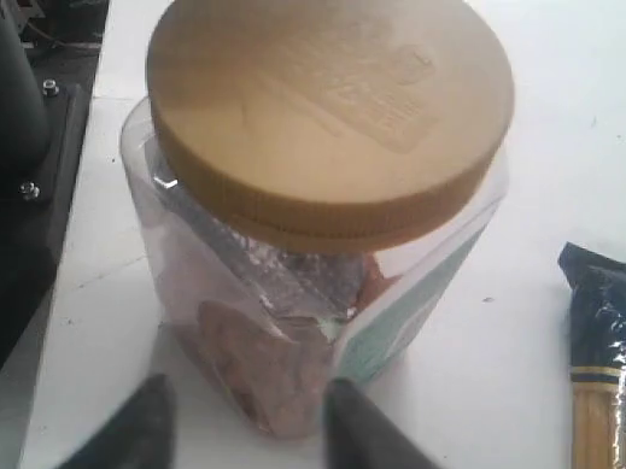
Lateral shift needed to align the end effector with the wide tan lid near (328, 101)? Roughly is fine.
right by 2 centimetres

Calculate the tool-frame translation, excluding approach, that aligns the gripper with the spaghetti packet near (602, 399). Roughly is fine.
right by 15 centimetres, down by 7 centimetres

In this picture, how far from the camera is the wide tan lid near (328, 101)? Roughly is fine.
about 14 centimetres

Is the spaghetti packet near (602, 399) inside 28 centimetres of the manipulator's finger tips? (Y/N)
Y

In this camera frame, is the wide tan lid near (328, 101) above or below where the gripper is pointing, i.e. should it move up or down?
up

